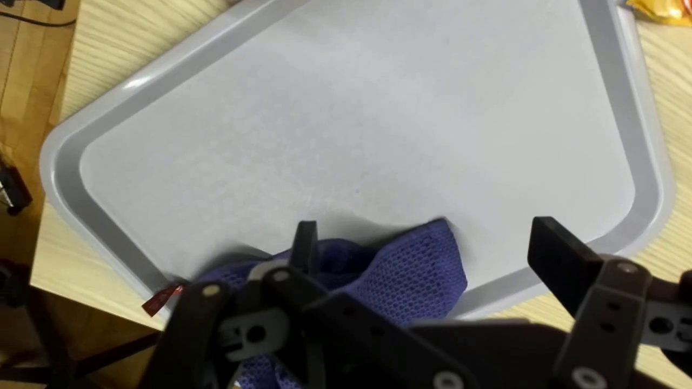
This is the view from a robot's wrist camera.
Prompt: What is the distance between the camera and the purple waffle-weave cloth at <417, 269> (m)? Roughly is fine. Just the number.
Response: 0.31

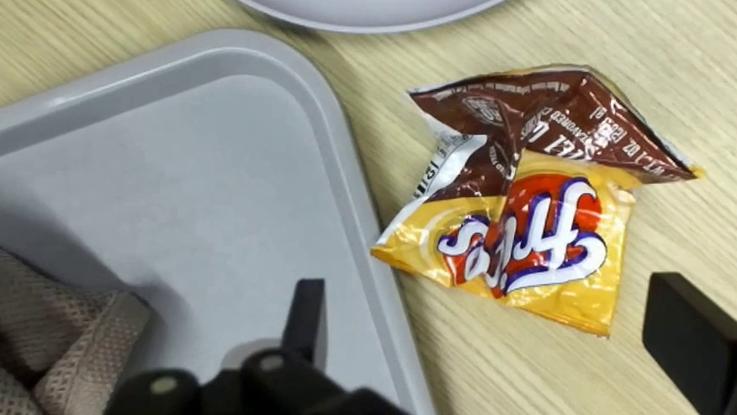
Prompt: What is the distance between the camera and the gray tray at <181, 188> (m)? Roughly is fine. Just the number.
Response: 0.32

